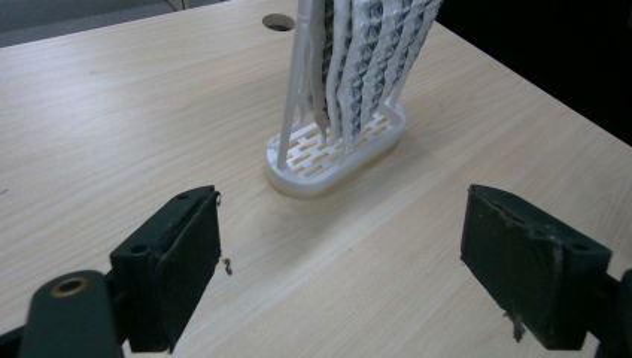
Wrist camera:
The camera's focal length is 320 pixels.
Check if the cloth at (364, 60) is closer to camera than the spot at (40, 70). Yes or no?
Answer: Yes
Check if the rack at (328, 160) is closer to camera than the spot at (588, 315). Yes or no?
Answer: No
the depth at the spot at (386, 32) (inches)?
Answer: ~7.7 inches
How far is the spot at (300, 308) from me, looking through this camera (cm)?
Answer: ~24.0 centimetres
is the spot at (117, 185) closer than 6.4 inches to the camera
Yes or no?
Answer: No
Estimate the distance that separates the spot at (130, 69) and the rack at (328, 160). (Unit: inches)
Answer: ~9.9 inches
